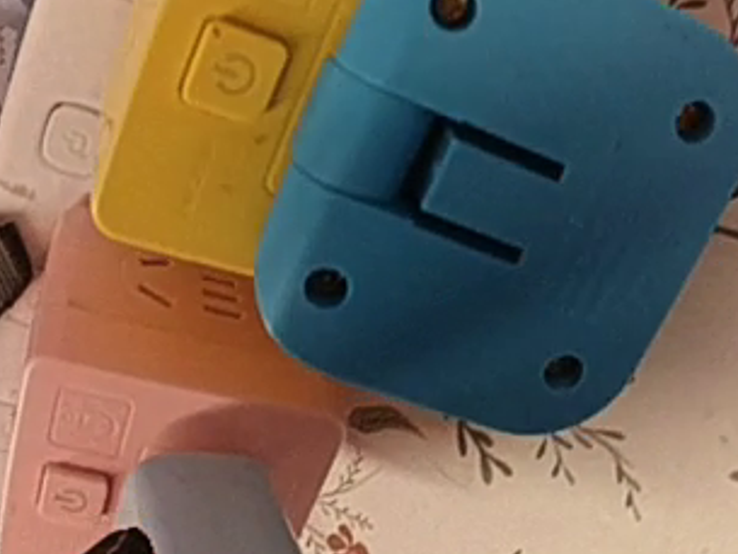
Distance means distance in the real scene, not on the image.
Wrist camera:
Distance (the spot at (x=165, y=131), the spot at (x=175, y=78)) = 0.7 cm
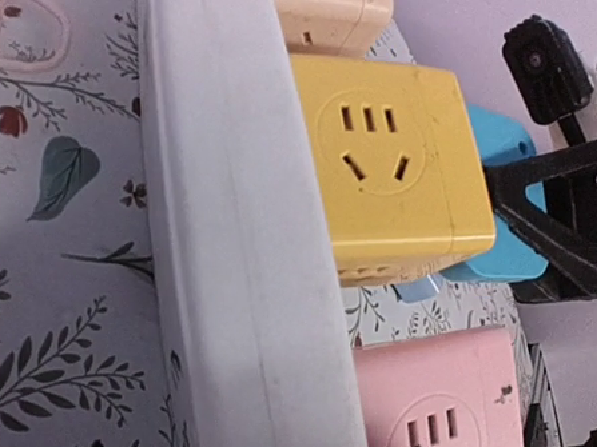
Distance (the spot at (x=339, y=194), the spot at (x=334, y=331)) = 3.9 cm
